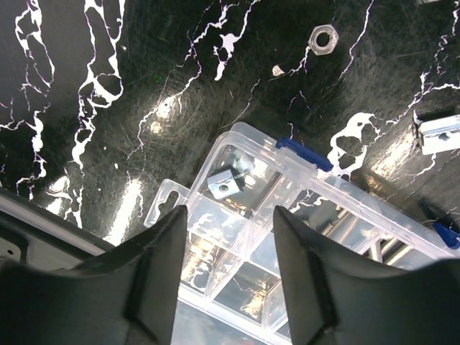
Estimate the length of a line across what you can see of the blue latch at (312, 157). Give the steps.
Physical size ≈ 3.0 cm
Opposite edges: (278, 141), (333, 167)
Apparent size = √((333 − 278)² + (167 − 141)²) = 61 px
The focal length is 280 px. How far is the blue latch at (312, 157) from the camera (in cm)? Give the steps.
Depth = focal length × physical size ÷ apparent size = 280 × 3.0 ÷ 61 = 13.8 cm
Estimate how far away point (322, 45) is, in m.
0.146
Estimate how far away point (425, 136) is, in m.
0.151
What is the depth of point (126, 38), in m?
0.164
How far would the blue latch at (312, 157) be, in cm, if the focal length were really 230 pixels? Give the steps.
Depth = focal length × physical size ÷ apparent size = 230 × 3.0 ÷ 61 = 11.3 cm
